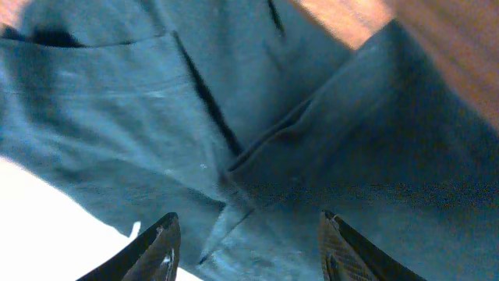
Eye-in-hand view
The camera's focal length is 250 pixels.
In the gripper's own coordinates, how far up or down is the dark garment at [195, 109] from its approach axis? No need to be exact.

up: 3 cm

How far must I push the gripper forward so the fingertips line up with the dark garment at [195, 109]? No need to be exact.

6 cm

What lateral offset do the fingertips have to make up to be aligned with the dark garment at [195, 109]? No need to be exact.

left: 3 cm

